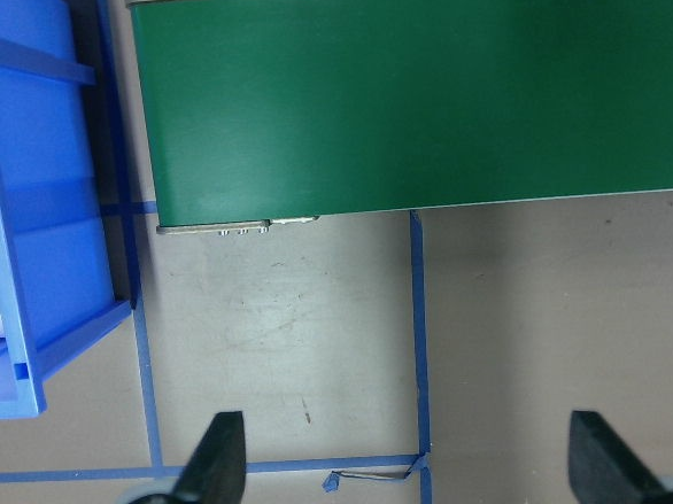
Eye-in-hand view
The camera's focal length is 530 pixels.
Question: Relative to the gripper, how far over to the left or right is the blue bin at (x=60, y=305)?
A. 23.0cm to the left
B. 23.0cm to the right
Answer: A.

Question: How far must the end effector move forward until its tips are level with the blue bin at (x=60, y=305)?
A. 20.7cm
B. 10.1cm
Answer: A.

